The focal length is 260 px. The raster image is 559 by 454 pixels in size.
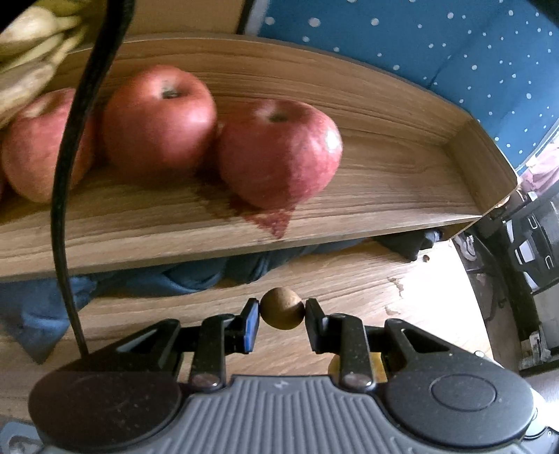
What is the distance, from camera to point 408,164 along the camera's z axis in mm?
228

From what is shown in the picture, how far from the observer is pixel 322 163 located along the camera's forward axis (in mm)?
122

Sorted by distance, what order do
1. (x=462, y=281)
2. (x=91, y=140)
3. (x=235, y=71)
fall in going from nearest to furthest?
(x=91, y=140)
(x=235, y=71)
(x=462, y=281)

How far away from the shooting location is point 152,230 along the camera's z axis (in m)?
0.126

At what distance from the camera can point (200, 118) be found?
110 mm

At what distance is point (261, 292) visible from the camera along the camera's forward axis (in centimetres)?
19.9

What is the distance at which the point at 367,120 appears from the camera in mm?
211

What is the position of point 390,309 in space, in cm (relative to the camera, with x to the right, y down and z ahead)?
(10.4, 6.5, 22.6)

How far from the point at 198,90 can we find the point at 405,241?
0.233 meters

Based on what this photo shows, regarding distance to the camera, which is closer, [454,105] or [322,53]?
[322,53]

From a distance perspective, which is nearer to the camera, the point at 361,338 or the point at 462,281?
the point at 361,338

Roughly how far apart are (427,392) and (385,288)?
19.6 cm

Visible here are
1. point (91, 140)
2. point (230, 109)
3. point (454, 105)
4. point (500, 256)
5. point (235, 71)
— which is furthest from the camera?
point (500, 256)

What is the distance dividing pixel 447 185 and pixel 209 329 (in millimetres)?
276

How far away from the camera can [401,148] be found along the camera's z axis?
0.236m

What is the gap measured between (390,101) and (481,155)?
15.0 cm

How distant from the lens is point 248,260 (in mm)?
179

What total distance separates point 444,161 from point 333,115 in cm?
16.8

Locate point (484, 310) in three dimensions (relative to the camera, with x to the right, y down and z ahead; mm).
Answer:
(1299, 441, 1238)

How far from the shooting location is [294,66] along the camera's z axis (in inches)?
5.84

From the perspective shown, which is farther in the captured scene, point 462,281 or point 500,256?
point 500,256

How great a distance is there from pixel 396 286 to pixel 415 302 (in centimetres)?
3.0

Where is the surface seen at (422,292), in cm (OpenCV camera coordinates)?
(15.2, 5.5, 24.7)
